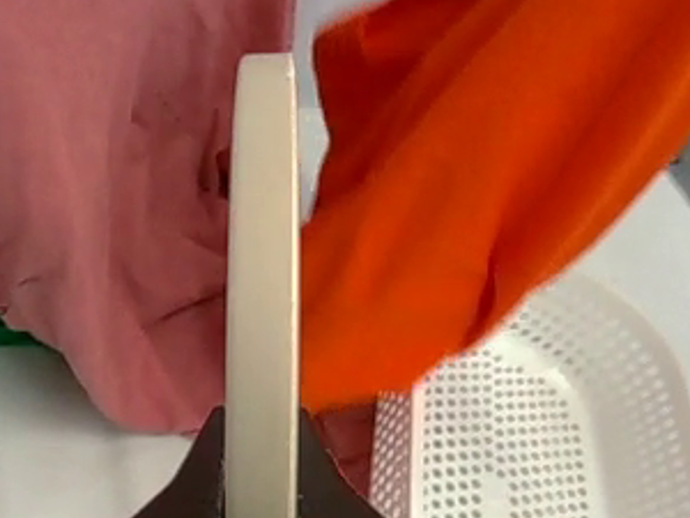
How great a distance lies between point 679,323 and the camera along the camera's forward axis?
2.799 ft

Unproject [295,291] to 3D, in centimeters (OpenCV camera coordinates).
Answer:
(-0.5, 0.3, 9.2)

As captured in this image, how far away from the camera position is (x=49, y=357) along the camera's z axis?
58.5 centimetres

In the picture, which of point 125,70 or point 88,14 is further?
point 125,70

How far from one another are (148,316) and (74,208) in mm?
194

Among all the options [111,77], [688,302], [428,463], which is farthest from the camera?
[688,302]

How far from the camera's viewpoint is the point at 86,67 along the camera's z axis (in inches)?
15.57

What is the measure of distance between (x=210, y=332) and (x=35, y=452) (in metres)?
0.142

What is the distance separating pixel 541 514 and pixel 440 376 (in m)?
0.120

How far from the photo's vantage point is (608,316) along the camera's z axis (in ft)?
2.386

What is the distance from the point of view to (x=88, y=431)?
0.556 metres

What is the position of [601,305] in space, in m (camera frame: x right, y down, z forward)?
(0.202, 0.037, 0.729)

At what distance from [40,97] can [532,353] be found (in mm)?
499

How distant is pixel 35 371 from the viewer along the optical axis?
573 millimetres

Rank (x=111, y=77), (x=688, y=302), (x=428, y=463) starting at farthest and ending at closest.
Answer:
(x=688, y=302)
(x=428, y=463)
(x=111, y=77)

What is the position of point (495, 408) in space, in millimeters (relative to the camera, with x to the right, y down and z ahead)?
(113, 114, 684)

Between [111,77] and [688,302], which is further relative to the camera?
[688,302]

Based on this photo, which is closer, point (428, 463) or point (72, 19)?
point (72, 19)

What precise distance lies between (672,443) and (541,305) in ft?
0.508

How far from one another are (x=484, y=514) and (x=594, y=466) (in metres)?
0.125

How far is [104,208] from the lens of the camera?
46.5cm

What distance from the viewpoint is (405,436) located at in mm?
545

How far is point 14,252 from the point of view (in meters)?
0.409
